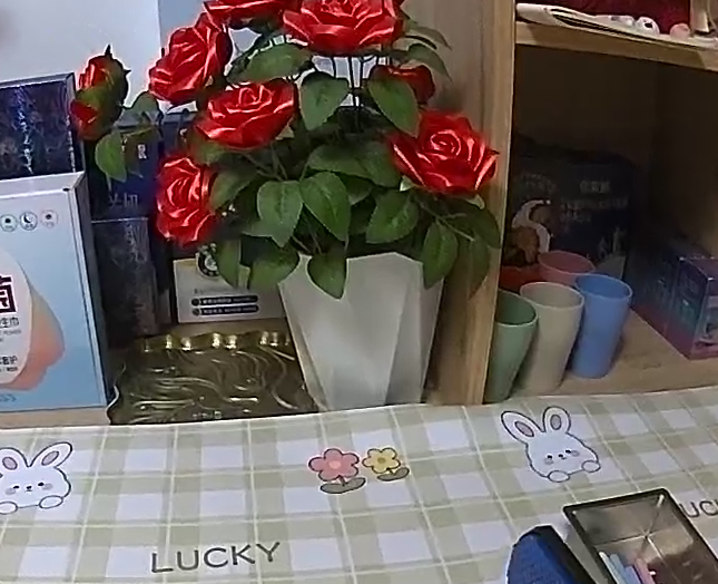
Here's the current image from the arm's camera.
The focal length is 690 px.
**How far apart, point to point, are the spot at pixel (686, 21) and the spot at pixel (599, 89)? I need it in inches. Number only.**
8.1

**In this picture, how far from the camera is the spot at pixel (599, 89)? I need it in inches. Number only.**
36.0

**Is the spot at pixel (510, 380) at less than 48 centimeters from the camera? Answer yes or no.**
No.

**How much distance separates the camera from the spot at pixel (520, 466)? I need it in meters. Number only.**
0.571

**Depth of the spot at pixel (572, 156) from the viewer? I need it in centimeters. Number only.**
90.0

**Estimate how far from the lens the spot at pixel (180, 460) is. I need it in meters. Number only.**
0.550

